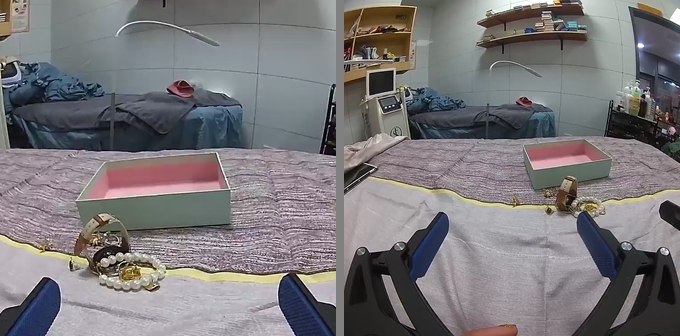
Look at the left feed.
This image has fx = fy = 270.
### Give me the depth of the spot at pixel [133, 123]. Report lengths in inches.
42.2 in

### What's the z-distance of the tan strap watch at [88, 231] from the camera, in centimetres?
26.4 cm

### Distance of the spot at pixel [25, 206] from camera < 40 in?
yes

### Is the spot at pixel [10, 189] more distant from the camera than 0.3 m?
yes

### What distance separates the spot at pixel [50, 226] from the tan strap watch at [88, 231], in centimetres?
14.7 cm

